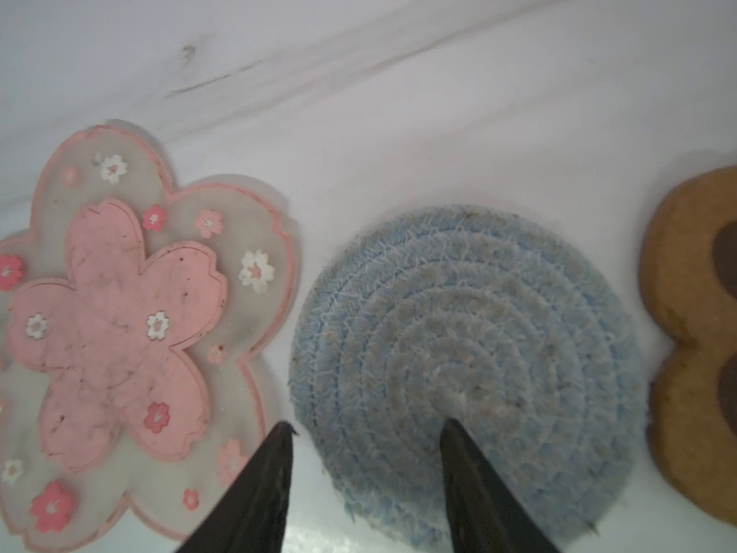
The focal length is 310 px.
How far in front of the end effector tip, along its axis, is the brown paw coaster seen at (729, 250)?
18 millimetres
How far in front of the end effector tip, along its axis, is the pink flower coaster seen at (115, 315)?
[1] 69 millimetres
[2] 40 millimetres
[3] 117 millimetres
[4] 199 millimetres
[2]
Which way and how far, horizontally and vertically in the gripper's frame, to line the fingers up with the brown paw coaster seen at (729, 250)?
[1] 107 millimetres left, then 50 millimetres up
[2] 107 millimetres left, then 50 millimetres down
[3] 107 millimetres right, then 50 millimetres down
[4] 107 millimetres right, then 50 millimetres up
[4]
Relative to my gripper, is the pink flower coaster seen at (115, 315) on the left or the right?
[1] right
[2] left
[2]
